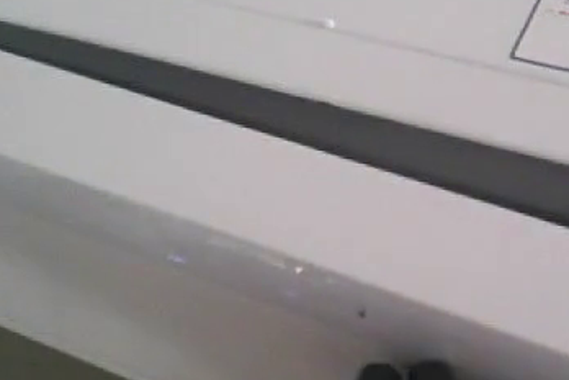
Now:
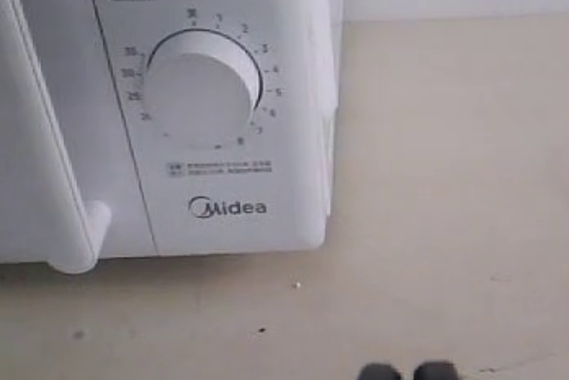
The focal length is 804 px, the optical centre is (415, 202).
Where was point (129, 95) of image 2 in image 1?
out of view
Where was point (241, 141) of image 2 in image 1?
out of view
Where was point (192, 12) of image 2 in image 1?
out of view
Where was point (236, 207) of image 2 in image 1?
out of view
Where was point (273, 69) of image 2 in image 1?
out of view
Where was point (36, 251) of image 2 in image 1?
out of view
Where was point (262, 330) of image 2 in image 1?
out of view
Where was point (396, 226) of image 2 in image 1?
out of view
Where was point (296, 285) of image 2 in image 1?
out of view
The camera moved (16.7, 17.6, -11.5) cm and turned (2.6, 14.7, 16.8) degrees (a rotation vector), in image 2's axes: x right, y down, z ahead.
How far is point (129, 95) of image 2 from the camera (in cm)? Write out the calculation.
Match in image 1: out of view, so can't triangulate
Depth by eye: about 33.4 cm
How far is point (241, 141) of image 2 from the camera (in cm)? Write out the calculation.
Match in image 1: out of view, so can't triangulate
Depth by eye: about 35.1 cm
